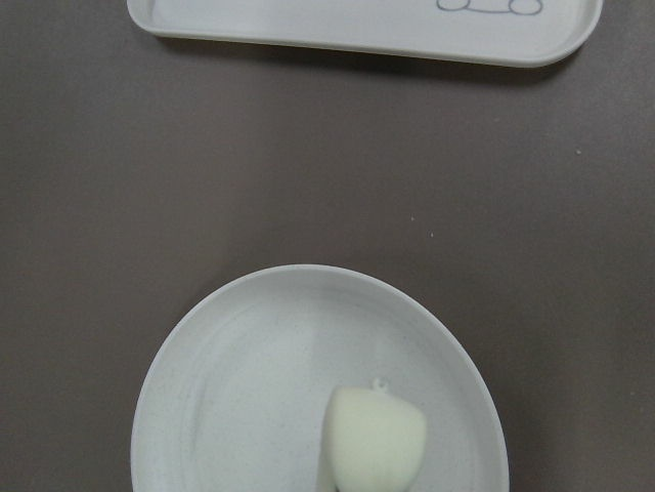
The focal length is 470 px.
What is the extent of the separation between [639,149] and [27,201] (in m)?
0.40

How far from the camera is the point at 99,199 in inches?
13.07

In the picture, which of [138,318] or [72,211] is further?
[72,211]

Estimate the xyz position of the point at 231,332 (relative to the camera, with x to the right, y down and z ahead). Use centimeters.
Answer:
(-5.5, 5.0, 27.0)

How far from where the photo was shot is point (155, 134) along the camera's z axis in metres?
0.33

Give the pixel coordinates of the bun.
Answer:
(374, 442)

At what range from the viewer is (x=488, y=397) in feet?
0.74

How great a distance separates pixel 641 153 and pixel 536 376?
0.13 metres

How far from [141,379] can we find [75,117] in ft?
0.65

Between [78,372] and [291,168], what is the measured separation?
195 mm

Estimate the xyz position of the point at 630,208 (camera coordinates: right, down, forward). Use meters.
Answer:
(0.156, -0.018, 0.243)

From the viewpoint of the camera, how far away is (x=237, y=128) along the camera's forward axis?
0.31 meters

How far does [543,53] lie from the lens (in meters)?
0.27

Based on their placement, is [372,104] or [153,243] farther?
[153,243]

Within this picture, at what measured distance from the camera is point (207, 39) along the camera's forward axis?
0.33m

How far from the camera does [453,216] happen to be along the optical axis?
0.27 metres

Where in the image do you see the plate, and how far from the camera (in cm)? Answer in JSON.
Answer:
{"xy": [236, 390], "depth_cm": 27.0}

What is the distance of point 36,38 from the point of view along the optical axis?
37.4 centimetres

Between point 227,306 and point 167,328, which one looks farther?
point 167,328
